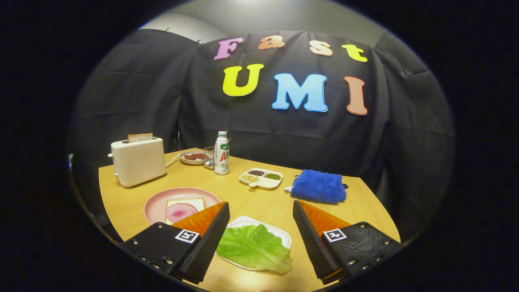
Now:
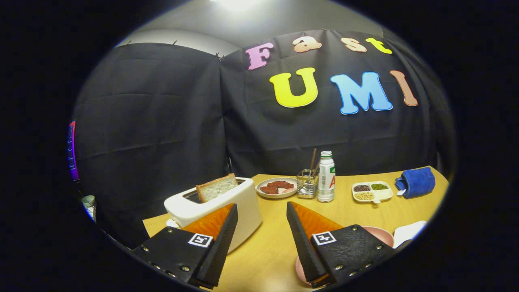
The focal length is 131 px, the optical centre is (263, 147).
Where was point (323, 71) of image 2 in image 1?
[271, 69]
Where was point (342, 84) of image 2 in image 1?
[282, 82]
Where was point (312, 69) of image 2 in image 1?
[261, 66]
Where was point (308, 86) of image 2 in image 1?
[251, 80]
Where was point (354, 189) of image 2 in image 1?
[249, 171]
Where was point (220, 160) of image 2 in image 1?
[169, 131]
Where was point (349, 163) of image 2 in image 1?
[266, 153]
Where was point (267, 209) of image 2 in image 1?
[177, 168]
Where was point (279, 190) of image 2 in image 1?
[196, 159]
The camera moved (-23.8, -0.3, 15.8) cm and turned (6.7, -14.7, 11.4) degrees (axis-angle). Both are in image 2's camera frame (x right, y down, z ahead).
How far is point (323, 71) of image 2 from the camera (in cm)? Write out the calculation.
Match in image 1: (271, 69)
Lens distortion: too large to triangulate
Depth by eye ≈ 60.0 cm
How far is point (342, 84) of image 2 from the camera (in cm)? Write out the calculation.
Match in image 1: (282, 82)
Lens distortion: too large to triangulate
Depth by eye ≈ 56.2 cm
